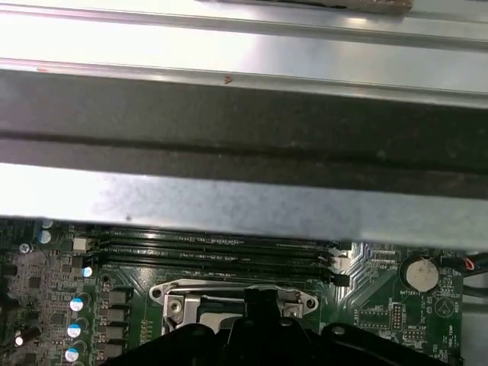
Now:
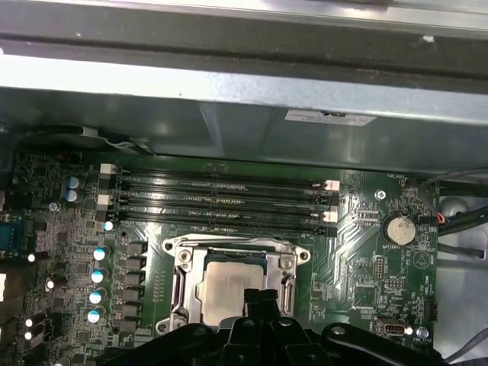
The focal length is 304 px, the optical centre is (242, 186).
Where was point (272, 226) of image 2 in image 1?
[274, 271]
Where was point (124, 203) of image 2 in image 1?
[106, 245]
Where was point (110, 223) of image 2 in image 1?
[89, 268]
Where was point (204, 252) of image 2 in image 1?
[197, 301]
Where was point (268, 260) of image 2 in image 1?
hidden
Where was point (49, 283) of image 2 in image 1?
[18, 339]
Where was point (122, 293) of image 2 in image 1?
[103, 346]
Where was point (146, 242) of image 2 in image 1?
[130, 289]
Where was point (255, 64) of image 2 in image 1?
[257, 164]
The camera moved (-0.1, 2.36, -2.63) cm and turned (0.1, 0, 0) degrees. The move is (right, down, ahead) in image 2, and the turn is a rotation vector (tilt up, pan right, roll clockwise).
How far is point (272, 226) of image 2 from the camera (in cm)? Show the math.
Same point in image 1: (274, 271)
Lens distortion: small
Corrected for the turn = (274, 271) rotated by (-0.1, 0, 0) degrees = (274, 272)
Disparity in y = 272 − 226 = 46 px
Pixels from centre = 272 − 186 = 86 px
Depth = (focal length × move down − pixels from centre × move ahead) / disparity = (304 × 2.36 − 86 × (-2.63)) / 46 = (717.44 − (-226.18)) / 46 = 943.62 / 46 = 20.5 cm
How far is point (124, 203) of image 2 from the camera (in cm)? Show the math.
Same point in image 1: (106, 245)
Lens distortion: small
Corrected for the turn = (106, 245) rotated by (-0.1, 0, 0) degrees = (106, 246)
Disparity in y = 246 − 203 = 43 px
Pixels from centre = 246 − 186 = 60 px
Depth = (focal length × move down − pixels from centre × move ahead) / disparity = (304 × 2.36 − 60 × (-2.63)) / 43 = (717.44 − (-157.8)) / 43 = 875.24 / 43 = 20.4 cm
